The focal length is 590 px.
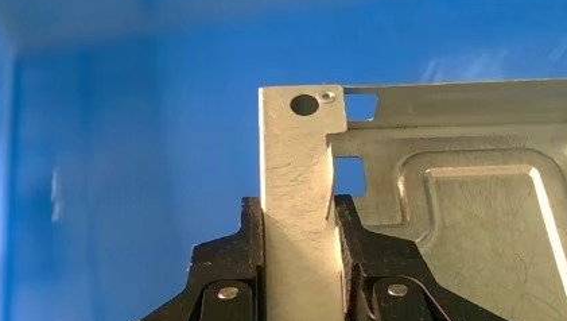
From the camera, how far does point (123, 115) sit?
10.95 inches

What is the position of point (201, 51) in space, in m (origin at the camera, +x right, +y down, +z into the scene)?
(-0.042, -0.054, 0.298)

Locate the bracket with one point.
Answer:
[492,236]

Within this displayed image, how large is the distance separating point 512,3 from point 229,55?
0.482 feet

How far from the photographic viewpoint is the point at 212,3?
0.30m

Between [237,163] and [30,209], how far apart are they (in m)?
0.09

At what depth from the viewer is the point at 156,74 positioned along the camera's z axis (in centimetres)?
29.0

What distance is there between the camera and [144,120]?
276mm

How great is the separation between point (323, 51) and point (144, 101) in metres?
0.09

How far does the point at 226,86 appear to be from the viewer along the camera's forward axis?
286mm

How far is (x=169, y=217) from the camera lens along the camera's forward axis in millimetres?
248

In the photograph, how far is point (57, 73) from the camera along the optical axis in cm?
29.2

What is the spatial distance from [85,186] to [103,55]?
7.7 cm

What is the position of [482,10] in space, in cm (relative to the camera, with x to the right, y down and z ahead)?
(10.1, -7.6, 30.8)

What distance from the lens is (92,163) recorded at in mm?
264
